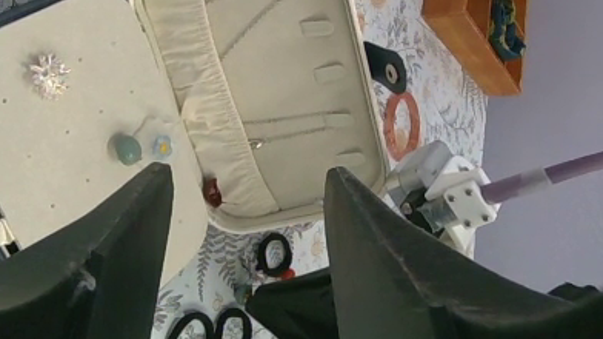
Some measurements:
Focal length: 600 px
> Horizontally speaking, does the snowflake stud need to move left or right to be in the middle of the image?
right
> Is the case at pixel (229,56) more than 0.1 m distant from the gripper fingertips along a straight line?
yes
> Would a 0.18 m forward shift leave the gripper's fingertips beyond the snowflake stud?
yes
